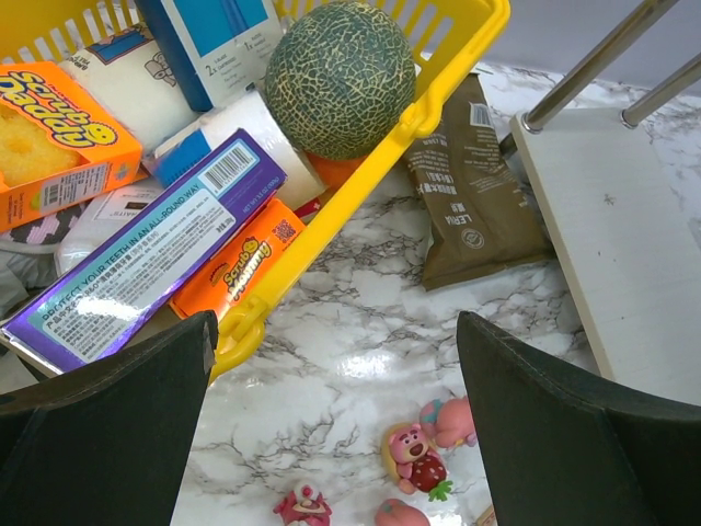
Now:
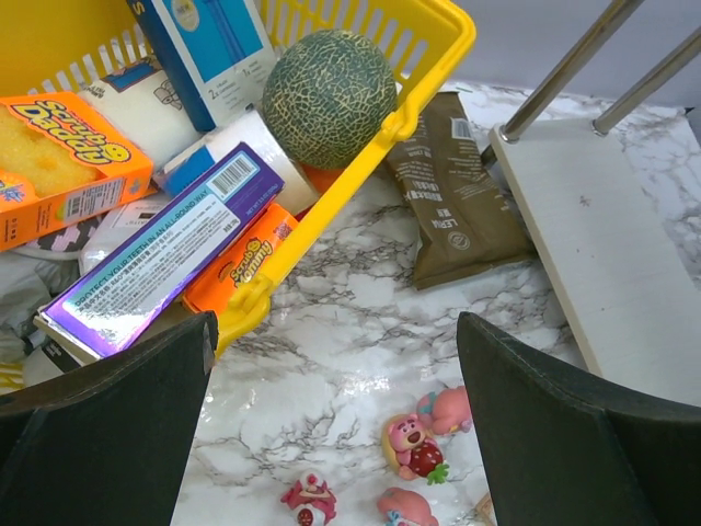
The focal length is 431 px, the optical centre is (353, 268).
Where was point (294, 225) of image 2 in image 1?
[297, 225]
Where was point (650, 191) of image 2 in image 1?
[676, 188]
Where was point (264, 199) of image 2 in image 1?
[263, 195]
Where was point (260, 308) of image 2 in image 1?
[253, 334]
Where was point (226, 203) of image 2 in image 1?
[220, 199]
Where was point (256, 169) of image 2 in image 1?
[256, 160]
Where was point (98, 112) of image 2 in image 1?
[81, 86]
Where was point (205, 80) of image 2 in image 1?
[201, 54]
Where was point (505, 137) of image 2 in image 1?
[528, 126]
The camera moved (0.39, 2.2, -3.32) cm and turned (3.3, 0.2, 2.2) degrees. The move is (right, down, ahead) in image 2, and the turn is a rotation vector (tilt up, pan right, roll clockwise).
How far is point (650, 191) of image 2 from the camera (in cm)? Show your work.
Same point in image 1: (676, 188)
Lens distortion: small
Corrected for the turn = (676, 188) rotated by (-3.3, -0.2, -2.2) degrees = (668, 201)
Shift in x = 668 - 650 = 18 px
Pixels from centre = 668 - 353 = 315 px
Depth = (focal length · move right - pixels from centre · move ahead) / shift = (431 · 0.39 - 315 · (-3.32)) / 18 = (168.09 - (-1045.8)) / 18 = 1213.89 / 18 = 67.4 cm
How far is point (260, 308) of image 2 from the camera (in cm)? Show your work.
Same point in image 1: (253, 334)
Lens distortion: small
Corrected for the turn = (253, 334) rotated by (-3.3, -0.2, -2.2) degrees = (253, 364)
Shift in y = 364 - 308 = 56 px
Pixels from centre = 364 - 268 = 96 px
Depth = (focal length · move down - pixels from centre · move ahead) / shift = (431 · 2.2 - 96 · (-3.32)) / 56 = (948.2 - (-318.72)) / 56 = 1266.92 / 56 = 22.6 cm
